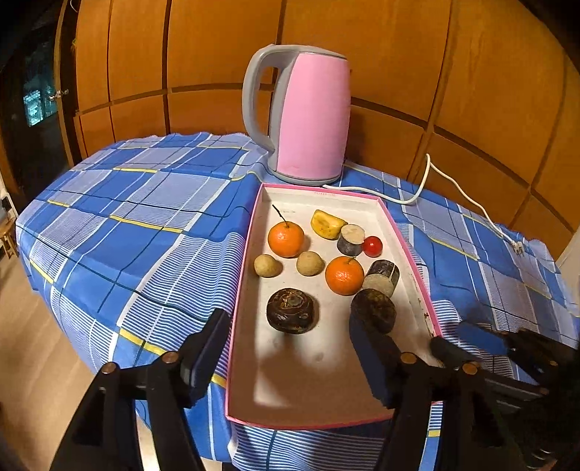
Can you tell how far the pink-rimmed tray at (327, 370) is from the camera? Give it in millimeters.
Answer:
164 mm
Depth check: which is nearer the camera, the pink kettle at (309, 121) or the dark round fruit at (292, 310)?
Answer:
The dark round fruit
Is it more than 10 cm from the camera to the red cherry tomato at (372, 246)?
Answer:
Yes
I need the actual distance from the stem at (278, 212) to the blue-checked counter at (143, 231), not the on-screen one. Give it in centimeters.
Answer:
19.7 cm
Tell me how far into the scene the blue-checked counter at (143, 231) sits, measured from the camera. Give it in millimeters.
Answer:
274 mm
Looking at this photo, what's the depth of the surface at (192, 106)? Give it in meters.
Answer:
0.561 m
